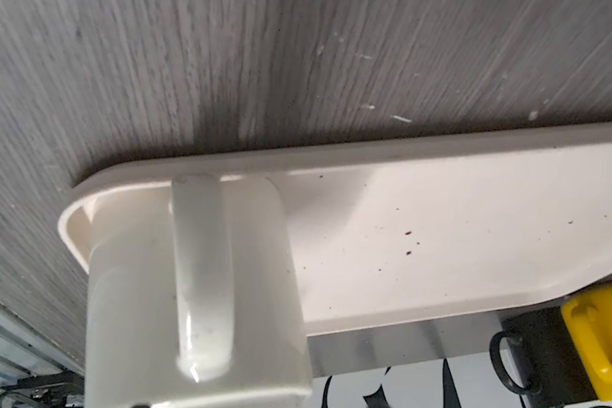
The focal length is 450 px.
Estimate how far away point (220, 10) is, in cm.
11.7
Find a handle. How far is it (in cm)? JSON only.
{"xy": [201, 230], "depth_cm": 13.1}
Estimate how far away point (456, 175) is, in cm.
20.7
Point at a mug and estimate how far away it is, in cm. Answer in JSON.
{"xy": [196, 324], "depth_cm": 12.6}
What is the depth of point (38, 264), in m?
0.229
